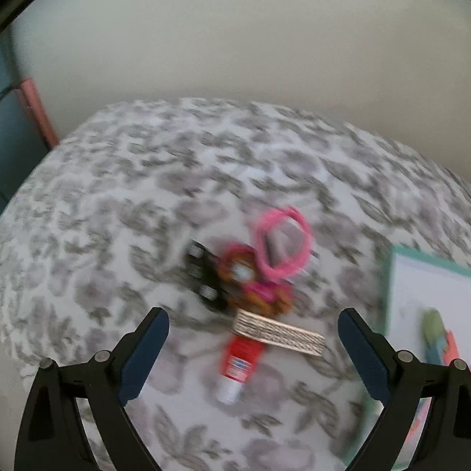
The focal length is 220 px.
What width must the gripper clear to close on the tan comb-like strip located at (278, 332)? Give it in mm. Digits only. 21
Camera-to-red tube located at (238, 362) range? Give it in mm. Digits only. 169
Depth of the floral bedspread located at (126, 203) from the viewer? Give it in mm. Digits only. 285
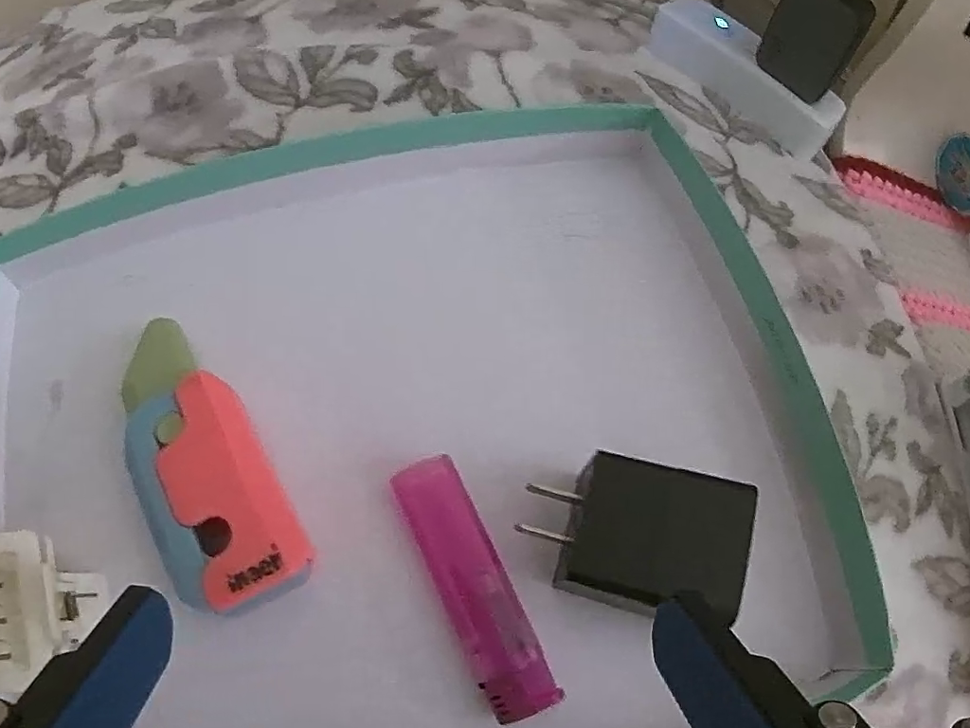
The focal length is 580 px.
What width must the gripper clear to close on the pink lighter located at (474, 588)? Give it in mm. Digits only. 20
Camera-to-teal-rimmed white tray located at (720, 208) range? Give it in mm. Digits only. 186
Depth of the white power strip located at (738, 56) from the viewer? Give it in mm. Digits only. 227
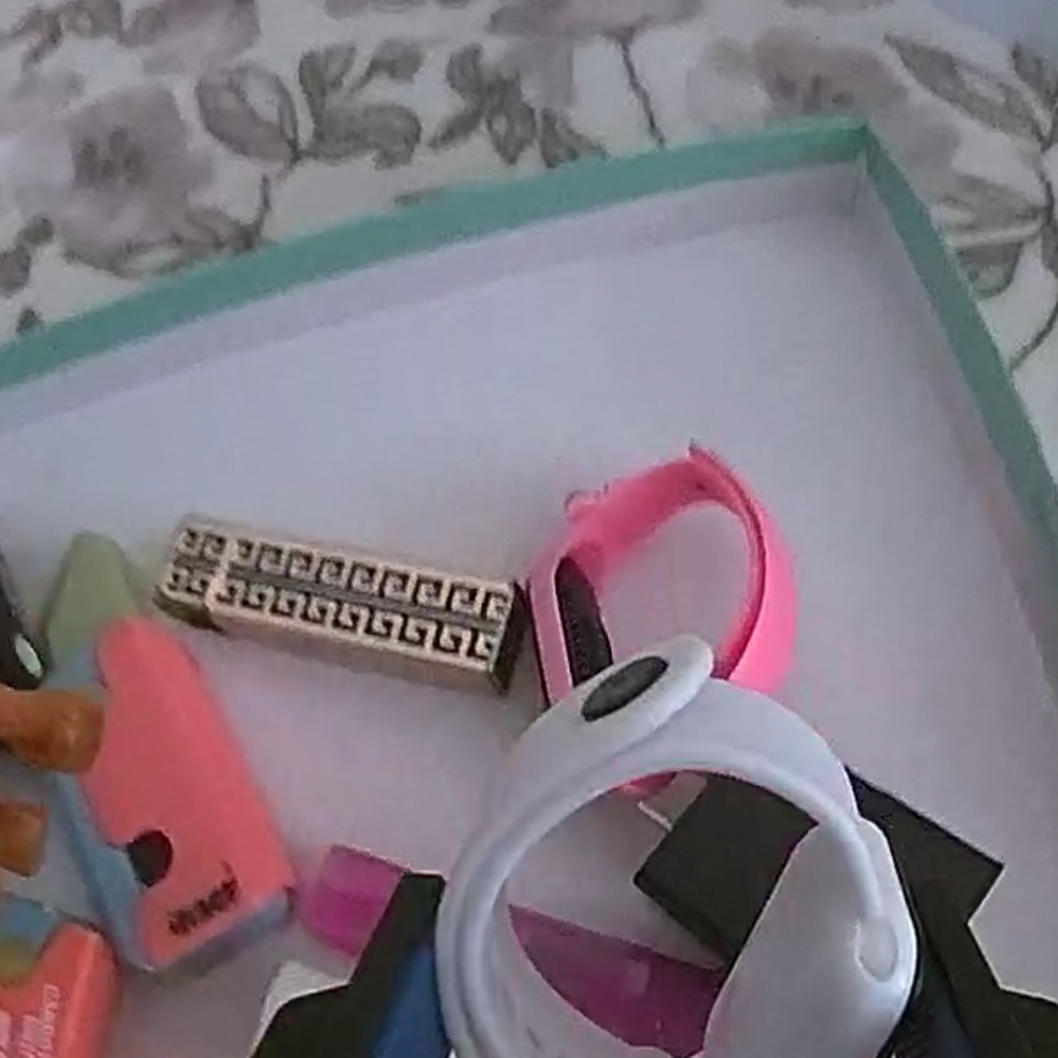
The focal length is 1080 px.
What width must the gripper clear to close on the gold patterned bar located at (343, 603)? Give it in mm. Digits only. 22
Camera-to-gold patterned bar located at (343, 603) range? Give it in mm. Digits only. 212
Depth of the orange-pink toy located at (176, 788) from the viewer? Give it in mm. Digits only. 194
